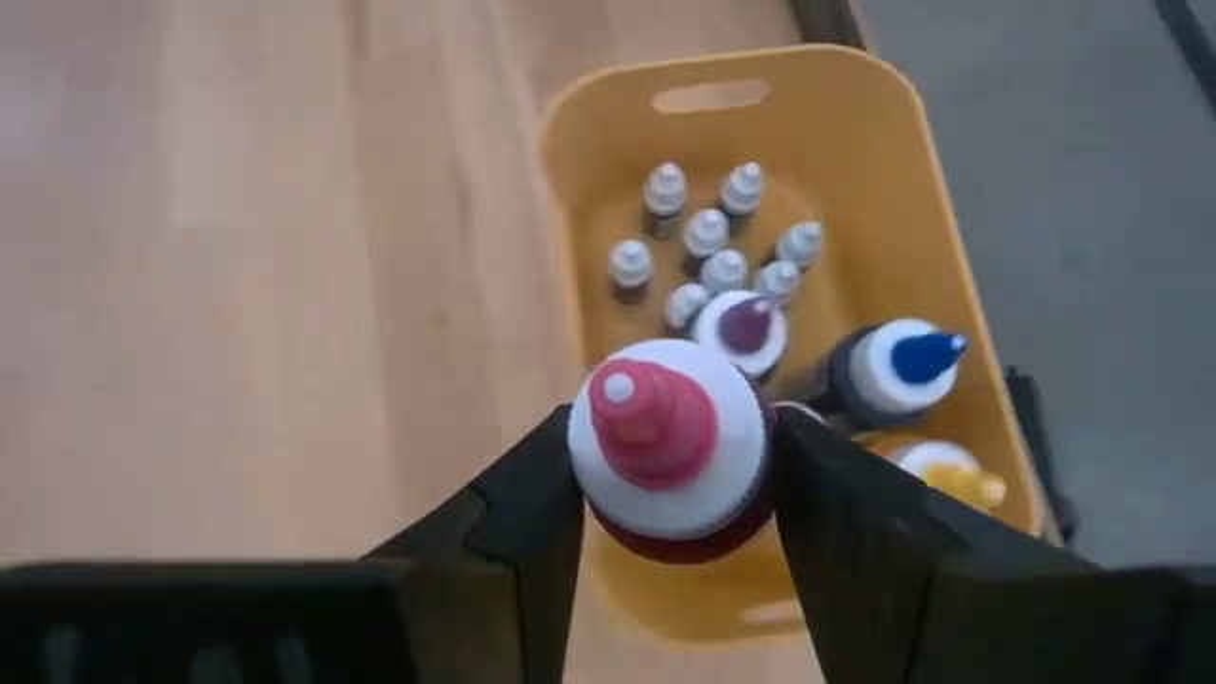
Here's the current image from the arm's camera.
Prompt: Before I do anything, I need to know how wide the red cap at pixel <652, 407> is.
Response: 0.016 metres

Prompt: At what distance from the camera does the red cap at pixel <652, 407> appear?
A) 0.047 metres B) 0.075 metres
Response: B

